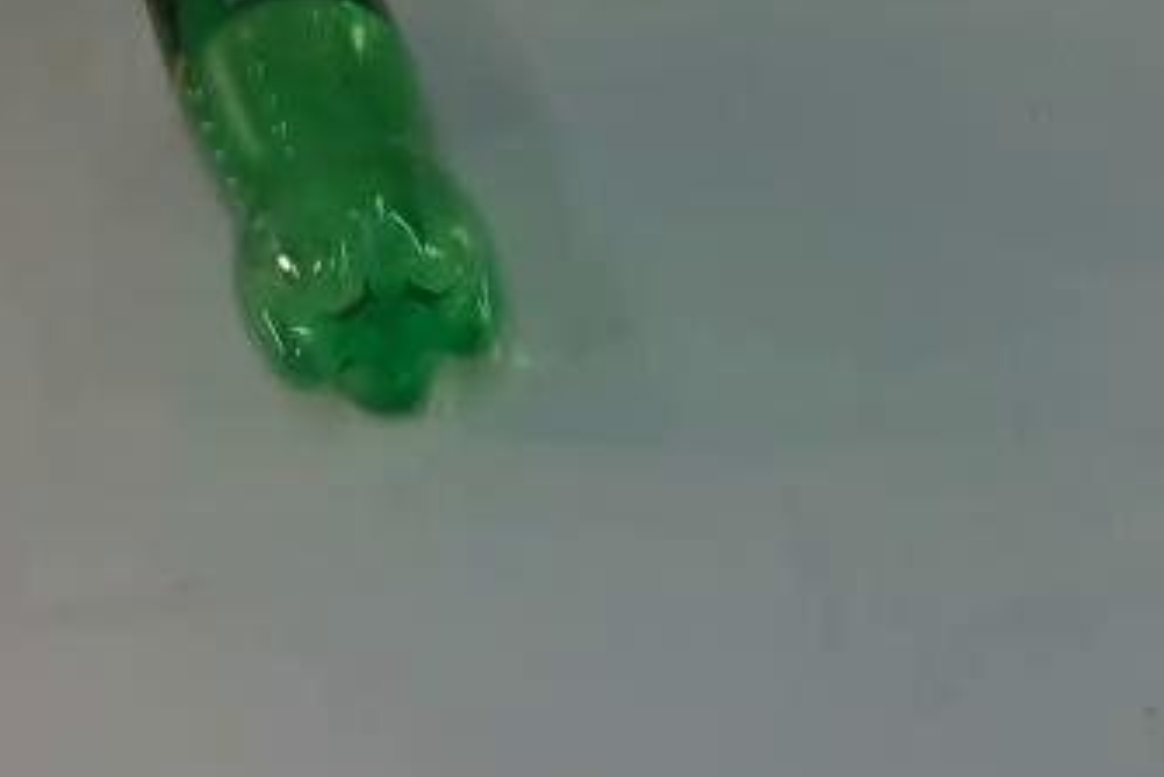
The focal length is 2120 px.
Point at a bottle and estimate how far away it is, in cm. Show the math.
Pixel: (367, 263)
Edge pixels: (192, 135), (403, 42)
Size in the image = sqrt((403 - 192)^2 + (135 - 42)^2) = 231 px
Actual size ≈ 5.8 cm
Depth = focal length * actual size / size in the image = 2120 * 5.8 / 231 = 53.2 cm
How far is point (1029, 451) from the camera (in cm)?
51.4
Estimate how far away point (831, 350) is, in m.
0.538
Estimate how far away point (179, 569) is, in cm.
50.1
